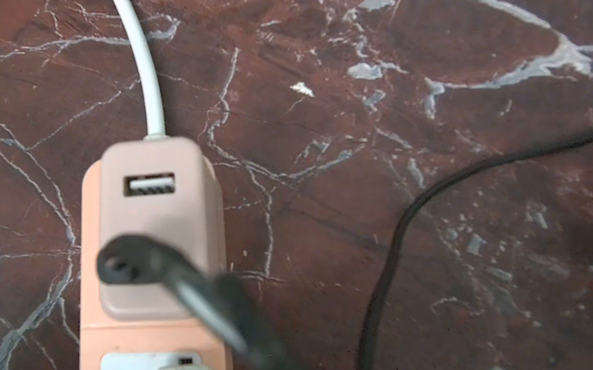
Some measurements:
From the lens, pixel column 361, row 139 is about 18 centimeters away.
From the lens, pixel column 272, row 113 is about 17 centimeters away.
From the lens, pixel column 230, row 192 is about 17 centimeters away.
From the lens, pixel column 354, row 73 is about 18 centimeters away.
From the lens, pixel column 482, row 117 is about 18 centimeters away.
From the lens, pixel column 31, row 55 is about 17 centimeters away.
